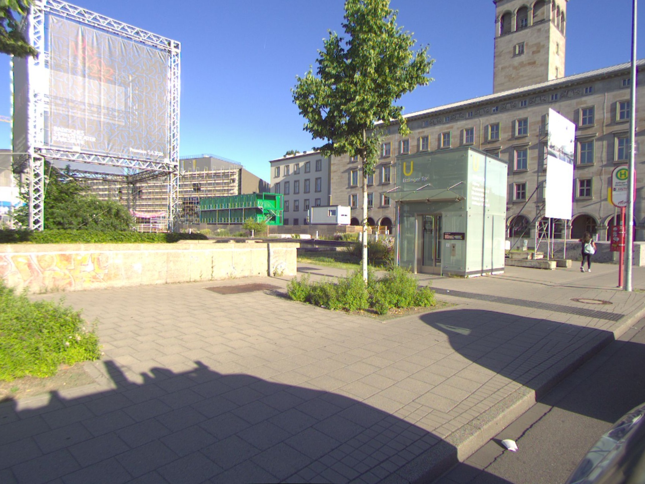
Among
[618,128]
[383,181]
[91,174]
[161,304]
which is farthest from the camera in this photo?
[383,181]

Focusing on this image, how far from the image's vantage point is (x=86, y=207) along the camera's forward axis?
576 inches

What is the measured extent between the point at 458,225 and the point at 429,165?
2.34m

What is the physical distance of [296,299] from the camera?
7.96 m

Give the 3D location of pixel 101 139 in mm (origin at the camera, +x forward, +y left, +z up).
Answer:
(14014, 8057, 3585)

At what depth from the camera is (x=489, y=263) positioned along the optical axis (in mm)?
14936

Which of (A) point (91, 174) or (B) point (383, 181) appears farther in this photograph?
(B) point (383, 181)

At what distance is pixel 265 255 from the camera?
37.1 ft

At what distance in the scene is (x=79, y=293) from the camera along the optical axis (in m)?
7.43

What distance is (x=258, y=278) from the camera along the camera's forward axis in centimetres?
1039

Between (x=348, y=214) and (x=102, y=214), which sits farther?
(x=348, y=214)

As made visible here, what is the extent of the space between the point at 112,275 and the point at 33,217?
22.0 feet

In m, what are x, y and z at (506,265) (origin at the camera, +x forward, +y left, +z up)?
(18.18, -8.01, -1.00)

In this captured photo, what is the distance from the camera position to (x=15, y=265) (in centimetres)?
708

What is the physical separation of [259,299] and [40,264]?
4281 mm

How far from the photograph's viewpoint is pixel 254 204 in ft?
249

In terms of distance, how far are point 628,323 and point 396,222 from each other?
8763 millimetres

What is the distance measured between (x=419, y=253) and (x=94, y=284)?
35.7 ft

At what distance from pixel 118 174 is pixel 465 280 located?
644 inches

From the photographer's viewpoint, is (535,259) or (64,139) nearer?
(64,139)

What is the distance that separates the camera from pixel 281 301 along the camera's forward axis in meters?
7.67

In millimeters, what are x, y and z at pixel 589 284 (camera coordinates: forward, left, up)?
(12283, -7731, -1195)

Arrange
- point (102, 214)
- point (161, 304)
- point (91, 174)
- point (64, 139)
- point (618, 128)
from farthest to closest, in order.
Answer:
1. point (618, 128)
2. point (91, 174)
3. point (102, 214)
4. point (64, 139)
5. point (161, 304)
